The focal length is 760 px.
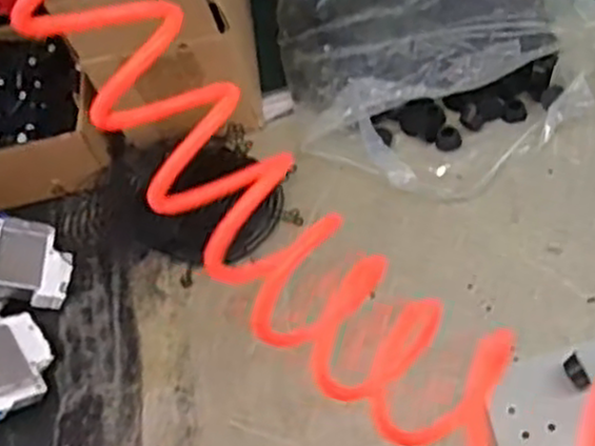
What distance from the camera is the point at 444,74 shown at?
646mm

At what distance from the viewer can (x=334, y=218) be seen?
0.46 m

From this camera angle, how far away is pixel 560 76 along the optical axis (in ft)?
2.19

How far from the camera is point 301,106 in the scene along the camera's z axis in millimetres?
751

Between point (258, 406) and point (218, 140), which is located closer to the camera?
point (258, 406)

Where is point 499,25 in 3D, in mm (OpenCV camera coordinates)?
(171, -169, 621)

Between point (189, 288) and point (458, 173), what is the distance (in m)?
0.25

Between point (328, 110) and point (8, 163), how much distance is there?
0.28 m

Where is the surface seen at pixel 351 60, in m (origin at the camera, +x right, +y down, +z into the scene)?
(0.050, -0.150, 0.696)

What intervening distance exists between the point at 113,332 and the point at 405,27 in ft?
1.18

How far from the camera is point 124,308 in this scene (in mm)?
679

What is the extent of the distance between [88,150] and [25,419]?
0.23 meters

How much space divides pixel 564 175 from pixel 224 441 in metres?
0.36

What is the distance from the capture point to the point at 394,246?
64.6 centimetres

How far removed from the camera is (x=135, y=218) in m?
0.71

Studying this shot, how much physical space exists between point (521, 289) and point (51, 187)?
0.43 metres

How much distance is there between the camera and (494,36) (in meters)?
0.62

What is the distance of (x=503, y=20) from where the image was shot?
0.62 meters

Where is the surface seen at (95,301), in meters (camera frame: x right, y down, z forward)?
(-0.164, 0.065, 0.688)
